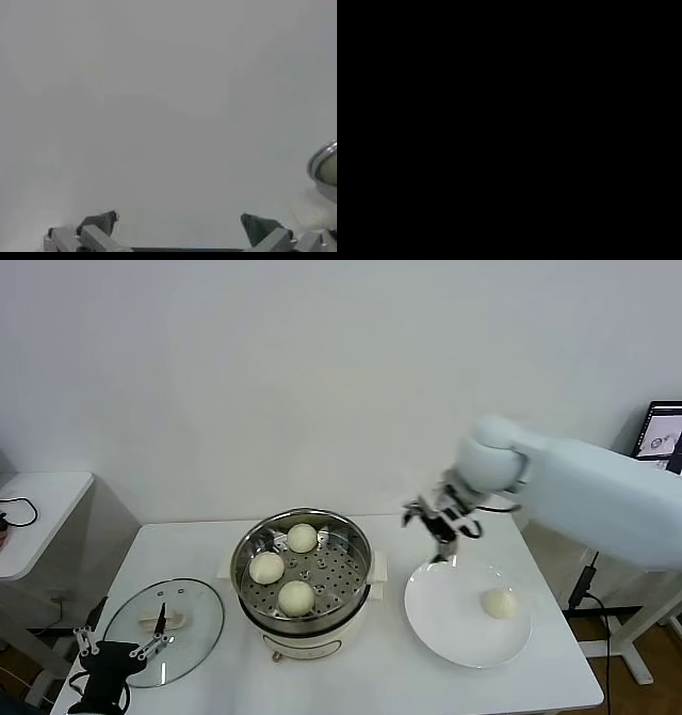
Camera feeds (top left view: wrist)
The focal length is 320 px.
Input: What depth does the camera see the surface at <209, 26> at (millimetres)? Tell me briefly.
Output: Roughly 676 millimeters.
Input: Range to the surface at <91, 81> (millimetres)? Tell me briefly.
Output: Roughly 705 millimeters from the viewpoint.
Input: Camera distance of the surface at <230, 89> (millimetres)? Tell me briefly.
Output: About 677 millimeters.
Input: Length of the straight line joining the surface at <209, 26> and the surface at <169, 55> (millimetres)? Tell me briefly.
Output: About 101 millimeters, straight-line.
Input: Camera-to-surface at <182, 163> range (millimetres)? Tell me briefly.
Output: Close to 693 millimeters.
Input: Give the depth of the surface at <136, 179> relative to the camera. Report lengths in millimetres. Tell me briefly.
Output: About 705 millimeters from the camera.
